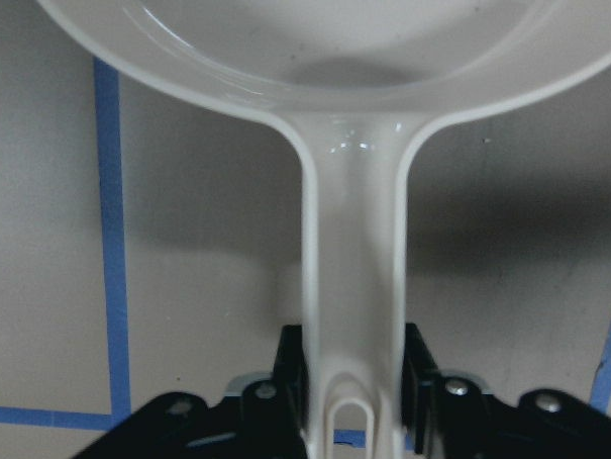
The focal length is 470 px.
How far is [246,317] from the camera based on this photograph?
0.726 ft

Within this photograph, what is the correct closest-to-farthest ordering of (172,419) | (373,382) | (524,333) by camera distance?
(172,419) < (373,382) < (524,333)

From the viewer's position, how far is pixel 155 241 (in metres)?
0.21

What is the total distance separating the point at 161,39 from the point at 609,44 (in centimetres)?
15.5

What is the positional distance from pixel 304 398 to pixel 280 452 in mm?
59

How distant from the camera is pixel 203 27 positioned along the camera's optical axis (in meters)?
0.18

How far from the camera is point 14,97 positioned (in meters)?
0.20

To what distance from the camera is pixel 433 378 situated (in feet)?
0.38

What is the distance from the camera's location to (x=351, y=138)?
0.502 feet

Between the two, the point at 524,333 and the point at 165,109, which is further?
the point at 524,333

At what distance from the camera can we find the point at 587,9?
0.17 metres

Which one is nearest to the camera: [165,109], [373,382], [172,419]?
[172,419]

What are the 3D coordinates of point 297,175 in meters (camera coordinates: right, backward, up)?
(-0.003, -0.203, 0.023)

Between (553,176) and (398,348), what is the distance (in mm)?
116

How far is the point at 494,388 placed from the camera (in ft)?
0.76

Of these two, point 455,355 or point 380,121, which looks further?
point 455,355

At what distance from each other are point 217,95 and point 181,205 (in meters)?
0.06

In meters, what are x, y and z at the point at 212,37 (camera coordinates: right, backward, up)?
(-0.036, -0.186, 0.075)

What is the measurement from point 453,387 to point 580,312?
0.478ft

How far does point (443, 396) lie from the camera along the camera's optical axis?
0.11 meters

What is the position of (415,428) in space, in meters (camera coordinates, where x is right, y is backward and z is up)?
(0.029, -0.122, -0.052)

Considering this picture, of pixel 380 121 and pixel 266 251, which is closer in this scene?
pixel 380 121

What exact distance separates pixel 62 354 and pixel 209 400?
73 millimetres
